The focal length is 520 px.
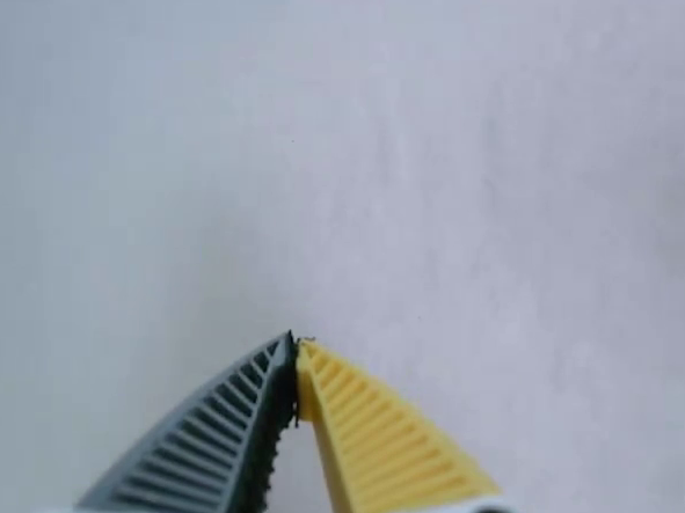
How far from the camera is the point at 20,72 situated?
330 mm

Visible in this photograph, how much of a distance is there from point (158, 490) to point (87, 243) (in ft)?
0.683

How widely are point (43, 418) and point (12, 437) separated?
20mm

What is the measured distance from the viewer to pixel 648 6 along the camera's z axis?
18.7cm

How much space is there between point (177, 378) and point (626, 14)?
21.9 cm

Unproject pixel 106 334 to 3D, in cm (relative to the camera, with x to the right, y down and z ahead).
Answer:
(-10.8, 3.6, 23.8)

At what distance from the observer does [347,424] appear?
0.320 feet

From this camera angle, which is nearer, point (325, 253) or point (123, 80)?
point (325, 253)

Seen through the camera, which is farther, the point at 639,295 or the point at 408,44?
the point at 408,44

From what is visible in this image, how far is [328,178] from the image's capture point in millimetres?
216

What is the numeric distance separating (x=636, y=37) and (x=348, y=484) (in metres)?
0.183

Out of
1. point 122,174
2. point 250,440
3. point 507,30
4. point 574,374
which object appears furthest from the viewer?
point 122,174

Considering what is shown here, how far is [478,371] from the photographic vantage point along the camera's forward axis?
17.3 centimetres

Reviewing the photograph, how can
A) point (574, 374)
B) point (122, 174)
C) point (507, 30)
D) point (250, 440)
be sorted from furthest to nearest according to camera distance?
point (122, 174), point (507, 30), point (574, 374), point (250, 440)

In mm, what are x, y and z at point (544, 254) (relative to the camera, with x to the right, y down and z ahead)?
(67, -1, 177)

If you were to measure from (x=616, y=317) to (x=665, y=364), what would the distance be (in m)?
0.018

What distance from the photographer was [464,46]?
210 millimetres

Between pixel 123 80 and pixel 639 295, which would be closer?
pixel 639 295

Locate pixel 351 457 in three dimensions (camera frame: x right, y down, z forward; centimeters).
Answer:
(0.2, 3.5, 9.0)

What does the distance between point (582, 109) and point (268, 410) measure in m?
0.153

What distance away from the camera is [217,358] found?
0.211 meters

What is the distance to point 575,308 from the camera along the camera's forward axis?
168 mm

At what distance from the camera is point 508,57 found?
0.202 metres
